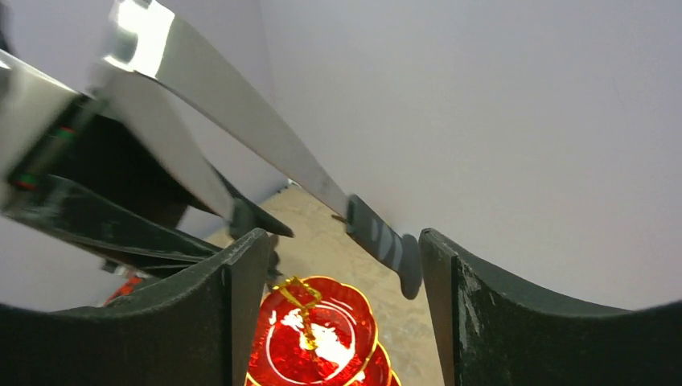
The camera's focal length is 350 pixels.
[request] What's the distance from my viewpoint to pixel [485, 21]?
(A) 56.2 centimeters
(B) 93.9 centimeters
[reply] (A) 56.2 centimeters
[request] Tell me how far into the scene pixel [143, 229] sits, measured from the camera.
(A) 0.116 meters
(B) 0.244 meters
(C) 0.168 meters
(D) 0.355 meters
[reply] (C) 0.168 meters
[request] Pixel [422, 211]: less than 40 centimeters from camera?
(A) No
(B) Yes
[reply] (A) No
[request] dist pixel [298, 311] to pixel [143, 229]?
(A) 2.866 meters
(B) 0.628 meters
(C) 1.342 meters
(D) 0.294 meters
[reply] (D) 0.294 meters
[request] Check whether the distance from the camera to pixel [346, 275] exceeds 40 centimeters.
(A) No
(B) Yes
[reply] (B) Yes
